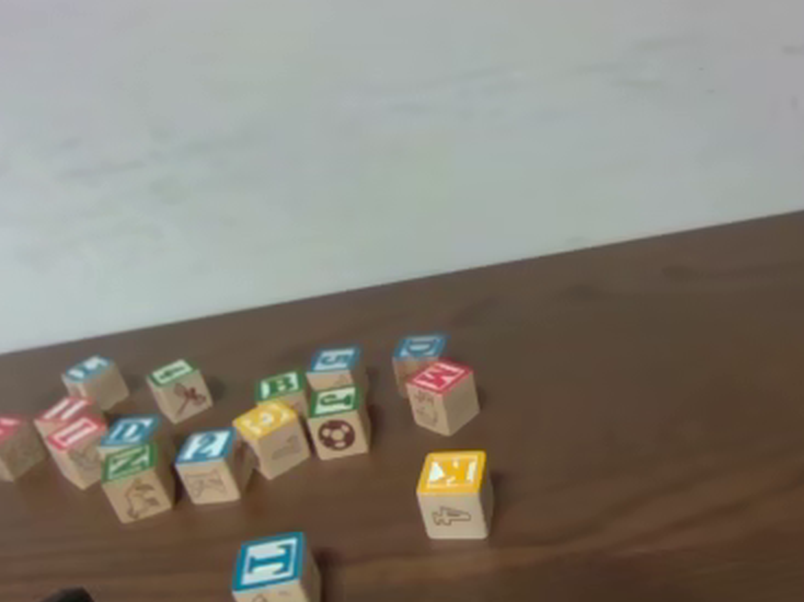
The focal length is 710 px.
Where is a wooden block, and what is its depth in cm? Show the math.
Location: (268, 425)
Edges: (258, 405), (291, 467)
Span in pixels = √((291 − 258)² + (467 − 405)²) = 70 px
Real span ≈ 4.1 cm
Distance from the camera = focal length × real span ÷ span in pixels = 710 × 4.1 ÷ 70 = 41.6 cm
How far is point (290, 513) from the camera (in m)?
0.39
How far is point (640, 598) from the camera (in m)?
0.30
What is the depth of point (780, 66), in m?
0.54
